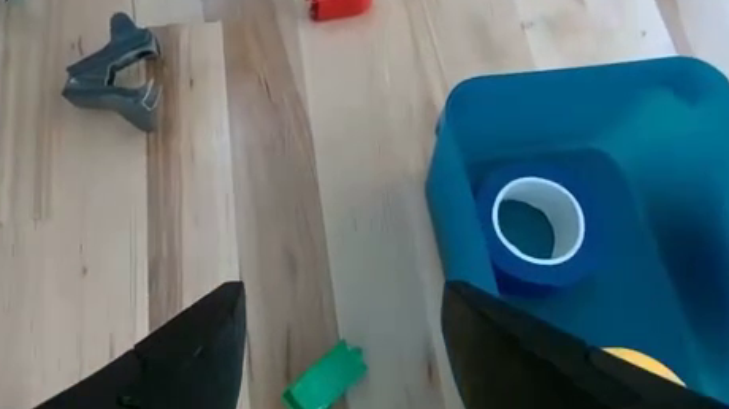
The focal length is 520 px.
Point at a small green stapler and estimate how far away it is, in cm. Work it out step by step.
Position in the image: (325, 381)
Edges: (312, 365), (341, 398)
Size in pixels = sqrt((341 - 312)**2 + (398 - 365)**2) = 44 px
Real size ~ 1.9 cm
Distance from the camera = focal length * real size / size in pixels = 520 * 1.9 / 44 = 22.5 cm
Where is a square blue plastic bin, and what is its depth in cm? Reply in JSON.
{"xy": [666, 133], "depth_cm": 24.7}
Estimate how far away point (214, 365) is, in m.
0.08
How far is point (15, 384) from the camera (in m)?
0.23
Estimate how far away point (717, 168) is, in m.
0.23
